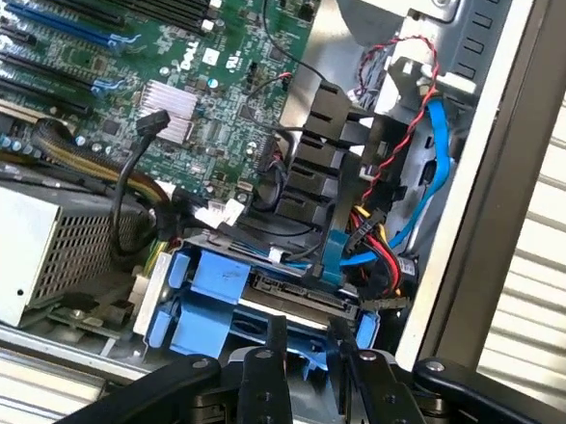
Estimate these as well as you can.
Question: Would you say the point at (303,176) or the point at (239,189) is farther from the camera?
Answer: The point at (239,189) lies farther out.

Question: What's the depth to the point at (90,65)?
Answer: About 13.0 in.

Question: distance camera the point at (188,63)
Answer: About 13.3 in from the camera.

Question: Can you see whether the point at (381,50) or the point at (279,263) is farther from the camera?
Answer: The point at (381,50), I'd say.

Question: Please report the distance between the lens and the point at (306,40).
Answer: Roughly 13.7 in.

